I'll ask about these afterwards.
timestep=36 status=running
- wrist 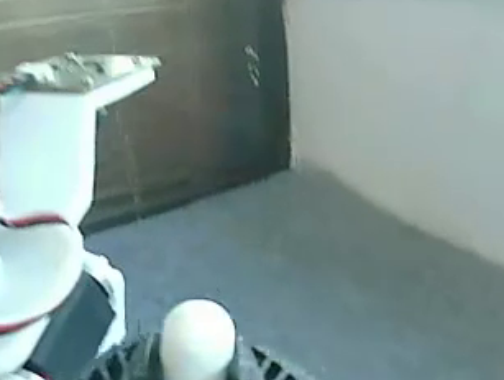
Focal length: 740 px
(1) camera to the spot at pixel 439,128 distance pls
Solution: 69.9 centimetres
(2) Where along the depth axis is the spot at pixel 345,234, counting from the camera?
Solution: 72.3 centimetres
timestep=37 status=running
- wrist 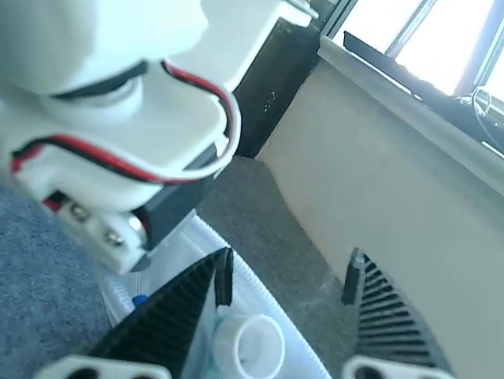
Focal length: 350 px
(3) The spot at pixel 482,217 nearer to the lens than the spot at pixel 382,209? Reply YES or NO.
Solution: YES
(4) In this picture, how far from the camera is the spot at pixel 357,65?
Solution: 59.0 centimetres
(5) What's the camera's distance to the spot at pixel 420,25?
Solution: 70.1 centimetres
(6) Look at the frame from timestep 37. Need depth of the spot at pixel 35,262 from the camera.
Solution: 30.9 centimetres
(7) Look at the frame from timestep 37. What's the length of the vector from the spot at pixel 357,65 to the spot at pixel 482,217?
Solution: 30.6 centimetres
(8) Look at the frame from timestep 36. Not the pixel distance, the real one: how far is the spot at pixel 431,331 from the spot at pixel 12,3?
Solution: 49.1 centimetres
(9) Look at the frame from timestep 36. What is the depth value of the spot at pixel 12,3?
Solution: 71.8 centimetres
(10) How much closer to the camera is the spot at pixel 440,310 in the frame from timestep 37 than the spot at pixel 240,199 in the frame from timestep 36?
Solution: 36.3 centimetres
